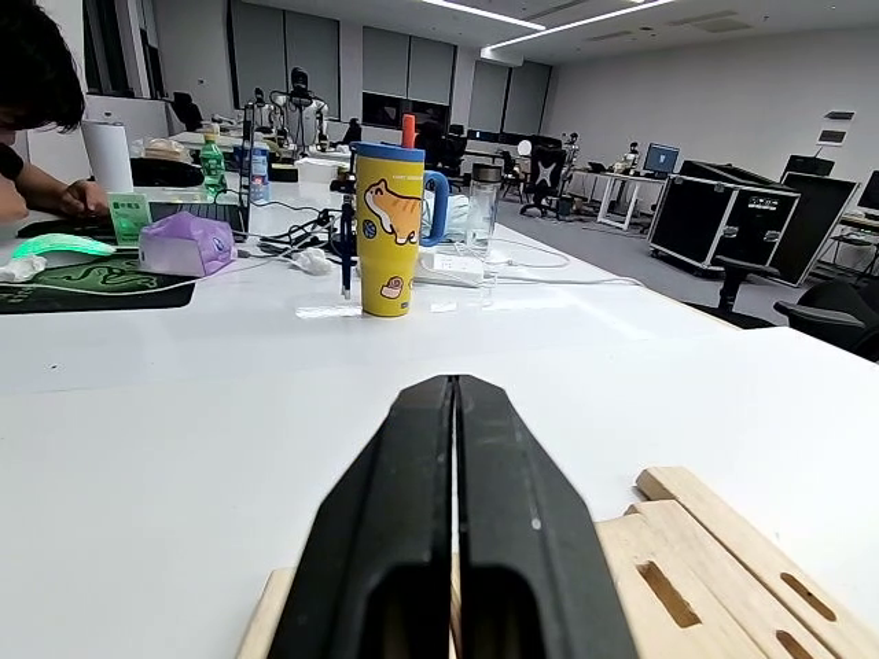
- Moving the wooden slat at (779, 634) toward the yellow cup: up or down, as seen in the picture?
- up
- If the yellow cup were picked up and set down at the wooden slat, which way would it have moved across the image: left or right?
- right
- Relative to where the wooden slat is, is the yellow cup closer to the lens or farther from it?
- farther
